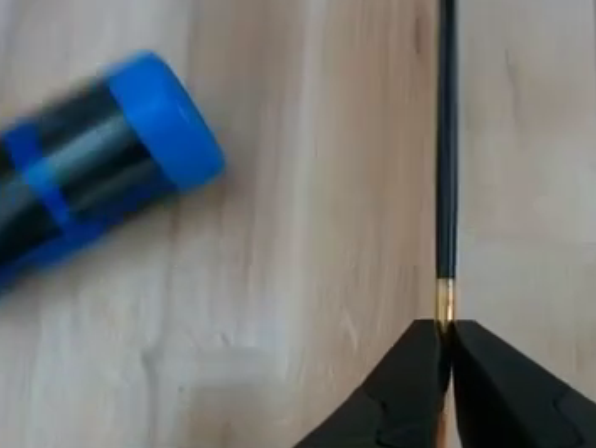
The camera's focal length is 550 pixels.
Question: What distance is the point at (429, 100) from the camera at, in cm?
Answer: 15.8 centimetres.

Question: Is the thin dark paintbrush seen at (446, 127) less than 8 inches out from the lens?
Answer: Yes.

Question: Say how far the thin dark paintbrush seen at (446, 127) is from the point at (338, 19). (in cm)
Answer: 4.7 centimetres.

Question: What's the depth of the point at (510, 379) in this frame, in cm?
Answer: 7.2 centimetres.

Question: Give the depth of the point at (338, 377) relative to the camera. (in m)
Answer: 0.144 metres.

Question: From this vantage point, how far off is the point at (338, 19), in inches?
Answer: 6.6 inches.

